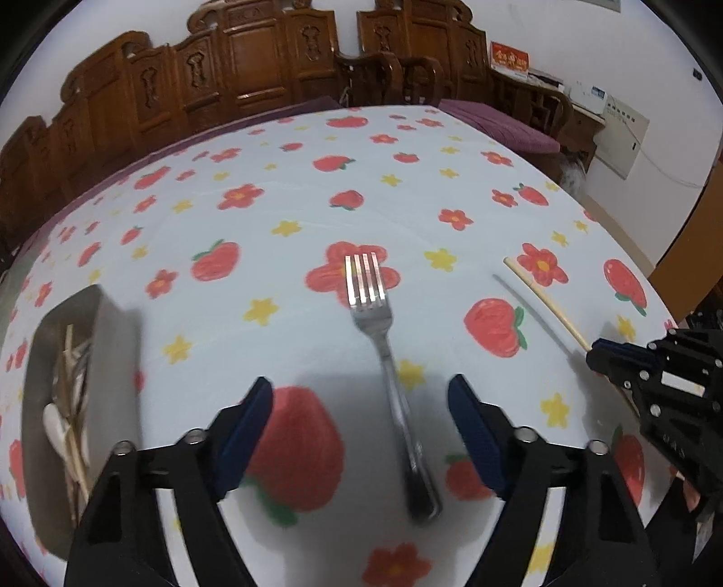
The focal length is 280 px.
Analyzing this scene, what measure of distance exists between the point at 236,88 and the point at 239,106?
0.290 feet

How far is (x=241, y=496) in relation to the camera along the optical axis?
0.395 feet

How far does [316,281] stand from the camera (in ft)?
0.687

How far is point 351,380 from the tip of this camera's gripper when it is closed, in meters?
0.036

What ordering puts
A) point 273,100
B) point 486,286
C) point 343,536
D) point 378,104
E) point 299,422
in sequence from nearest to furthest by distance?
point 343,536 < point 299,422 < point 486,286 < point 378,104 < point 273,100

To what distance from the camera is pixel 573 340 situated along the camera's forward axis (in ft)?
0.579

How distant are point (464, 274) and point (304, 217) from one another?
0.157 meters

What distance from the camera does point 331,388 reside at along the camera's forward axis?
0.530 feet

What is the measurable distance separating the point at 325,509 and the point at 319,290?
5.85 inches

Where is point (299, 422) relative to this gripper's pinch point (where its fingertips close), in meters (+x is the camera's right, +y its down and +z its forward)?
(-0.035, 0.032, 0.018)

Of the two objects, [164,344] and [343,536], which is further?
[164,344]

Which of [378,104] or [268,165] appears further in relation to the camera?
[378,104]

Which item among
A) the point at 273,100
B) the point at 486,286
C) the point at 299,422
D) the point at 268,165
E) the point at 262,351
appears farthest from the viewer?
the point at 273,100

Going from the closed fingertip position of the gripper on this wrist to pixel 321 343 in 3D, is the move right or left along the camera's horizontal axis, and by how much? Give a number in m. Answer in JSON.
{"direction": "left", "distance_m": 0.025}

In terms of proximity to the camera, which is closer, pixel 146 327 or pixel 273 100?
pixel 146 327

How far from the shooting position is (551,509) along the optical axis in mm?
107

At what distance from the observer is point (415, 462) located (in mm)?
134

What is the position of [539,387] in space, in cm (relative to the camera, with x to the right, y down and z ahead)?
(12.3, 5.5, 15.7)

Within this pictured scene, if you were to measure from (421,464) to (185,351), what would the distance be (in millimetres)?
176

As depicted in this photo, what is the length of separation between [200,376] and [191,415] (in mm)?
28

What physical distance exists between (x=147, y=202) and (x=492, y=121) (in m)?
1.075

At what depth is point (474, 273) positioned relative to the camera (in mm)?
215

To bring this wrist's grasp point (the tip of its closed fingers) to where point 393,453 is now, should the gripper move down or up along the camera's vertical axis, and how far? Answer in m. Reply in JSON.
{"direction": "down", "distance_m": 0.046}

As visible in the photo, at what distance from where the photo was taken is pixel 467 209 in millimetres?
268

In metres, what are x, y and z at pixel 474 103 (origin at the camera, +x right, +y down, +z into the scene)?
(0.551, -0.987, 0.996)

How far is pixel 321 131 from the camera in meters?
0.408

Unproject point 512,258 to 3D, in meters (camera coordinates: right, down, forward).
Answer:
(0.140, -0.045, 0.227)
